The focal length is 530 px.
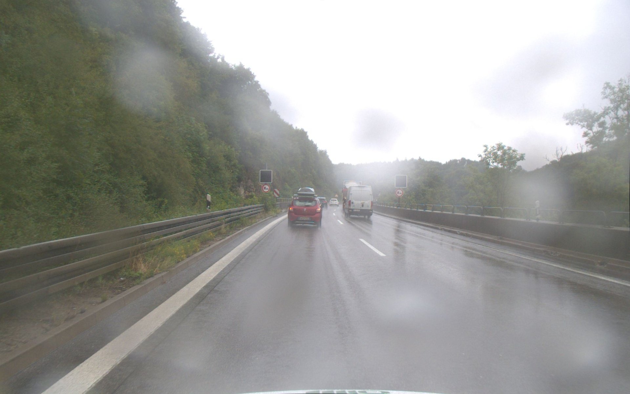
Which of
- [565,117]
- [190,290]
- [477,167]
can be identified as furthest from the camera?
[477,167]

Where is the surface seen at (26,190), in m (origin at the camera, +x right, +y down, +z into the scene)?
(-4.98, -0.05, 8.99)

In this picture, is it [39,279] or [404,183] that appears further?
[404,183]

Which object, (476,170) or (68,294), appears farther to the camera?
(476,170)

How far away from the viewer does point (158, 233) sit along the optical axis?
11.3m

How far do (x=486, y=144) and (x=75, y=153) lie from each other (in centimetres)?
3771

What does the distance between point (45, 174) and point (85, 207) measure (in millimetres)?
1989

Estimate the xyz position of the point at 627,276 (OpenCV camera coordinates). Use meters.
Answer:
(6.55, 1.69, 11.30)

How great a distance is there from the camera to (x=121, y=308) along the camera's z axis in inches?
274

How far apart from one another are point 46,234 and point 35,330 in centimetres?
272

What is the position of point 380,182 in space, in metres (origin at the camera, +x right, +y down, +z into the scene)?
(5.47, -1.00, 48.25)

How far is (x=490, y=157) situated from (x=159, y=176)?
30906 millimetres

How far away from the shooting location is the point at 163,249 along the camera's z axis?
10519 millimetres

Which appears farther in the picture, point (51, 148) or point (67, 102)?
point (67, 102)

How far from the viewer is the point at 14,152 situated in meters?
9.29

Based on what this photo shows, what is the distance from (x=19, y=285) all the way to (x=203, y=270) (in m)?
5.13

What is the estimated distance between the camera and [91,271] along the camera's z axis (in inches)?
307

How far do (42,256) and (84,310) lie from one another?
0.82m

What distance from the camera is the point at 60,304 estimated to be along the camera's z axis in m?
6.77

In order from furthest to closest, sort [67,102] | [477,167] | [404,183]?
1. [404,183]
2. [477,167]
3. [67,102]

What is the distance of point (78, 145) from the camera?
441 inches

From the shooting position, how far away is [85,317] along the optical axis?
6.12 meters

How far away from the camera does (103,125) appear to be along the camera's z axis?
1358cm
